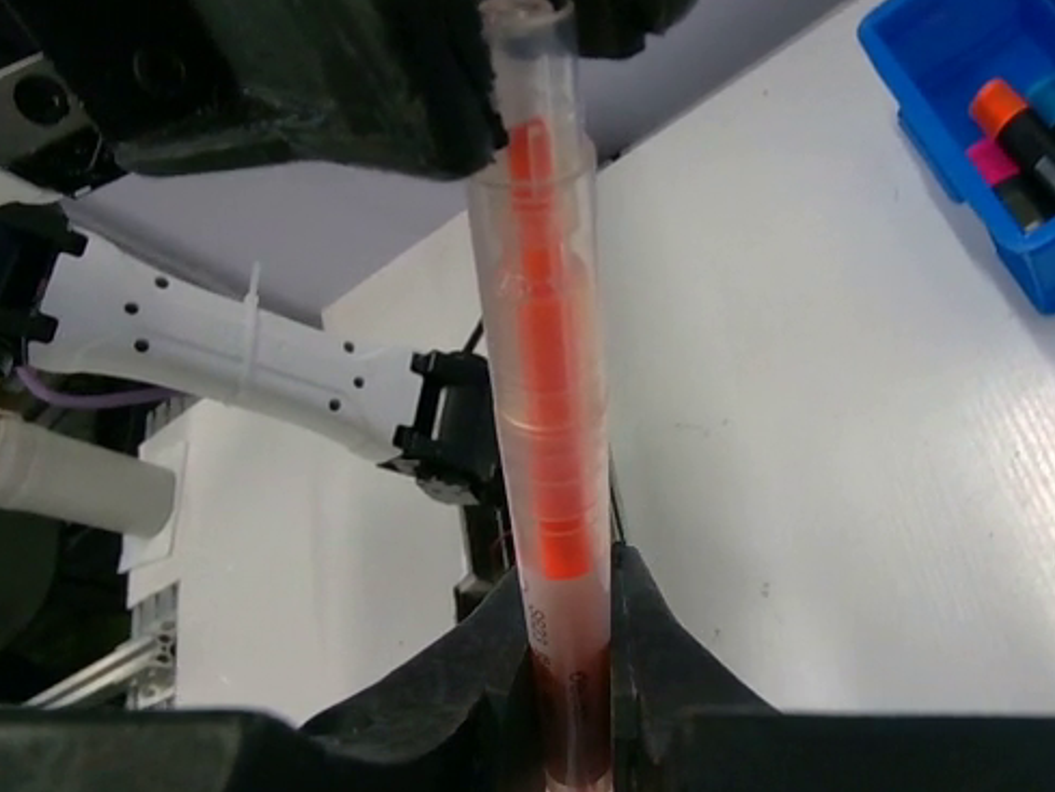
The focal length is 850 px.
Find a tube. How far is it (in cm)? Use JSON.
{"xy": [533, 199], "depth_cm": 6.7}
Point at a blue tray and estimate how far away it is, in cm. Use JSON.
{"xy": [982, 18], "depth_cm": 51.0}
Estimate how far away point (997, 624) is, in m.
0.434
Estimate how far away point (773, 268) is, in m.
0.583
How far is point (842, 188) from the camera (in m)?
0.572
